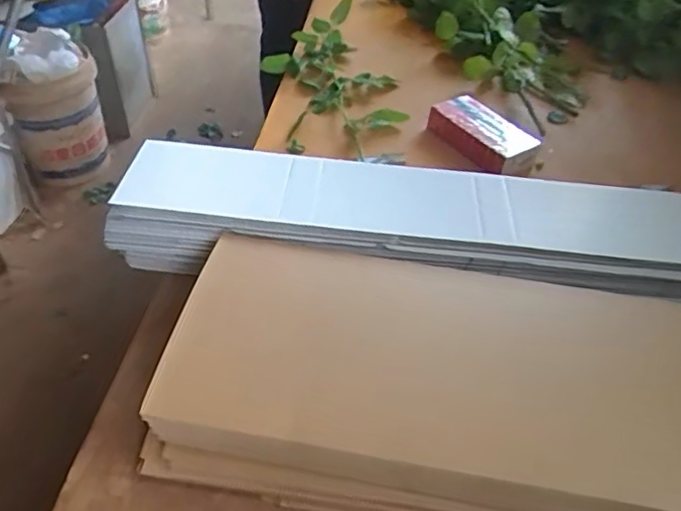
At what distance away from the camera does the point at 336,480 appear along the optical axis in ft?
1.556

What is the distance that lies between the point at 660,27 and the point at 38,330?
1488 millimetres

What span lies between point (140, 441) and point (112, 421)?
0.043 meters

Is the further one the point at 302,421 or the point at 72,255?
the point at 72,255

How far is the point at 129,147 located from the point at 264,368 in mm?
1731

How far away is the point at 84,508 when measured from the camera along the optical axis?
1.555ft

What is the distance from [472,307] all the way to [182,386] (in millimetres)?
259

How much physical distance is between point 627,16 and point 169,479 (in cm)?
121.3

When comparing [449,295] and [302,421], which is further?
[449,295]

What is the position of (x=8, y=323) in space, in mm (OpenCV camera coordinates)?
(-794, 163, 1462)

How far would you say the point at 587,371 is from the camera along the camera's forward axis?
1.675ft

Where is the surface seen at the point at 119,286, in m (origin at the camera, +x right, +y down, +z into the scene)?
(-0.558, 0.079, 1.546)

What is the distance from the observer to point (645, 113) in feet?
3.150

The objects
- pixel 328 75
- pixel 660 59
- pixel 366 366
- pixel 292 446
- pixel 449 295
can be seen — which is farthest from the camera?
pixel 660 59

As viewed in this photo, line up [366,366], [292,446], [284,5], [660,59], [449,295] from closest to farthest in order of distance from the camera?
[292,446] < [366,366] < [449,295] < [660,59] < [284,5]

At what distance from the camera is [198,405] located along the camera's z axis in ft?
1.519

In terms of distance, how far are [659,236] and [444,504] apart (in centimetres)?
41.3

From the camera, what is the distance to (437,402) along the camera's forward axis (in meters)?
0.487

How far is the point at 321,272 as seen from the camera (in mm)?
582

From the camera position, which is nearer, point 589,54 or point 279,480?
point 279,480

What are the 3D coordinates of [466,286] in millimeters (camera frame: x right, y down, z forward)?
(117, 29, 571)

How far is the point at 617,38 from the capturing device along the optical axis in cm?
114.6

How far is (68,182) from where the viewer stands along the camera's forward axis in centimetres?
182.3
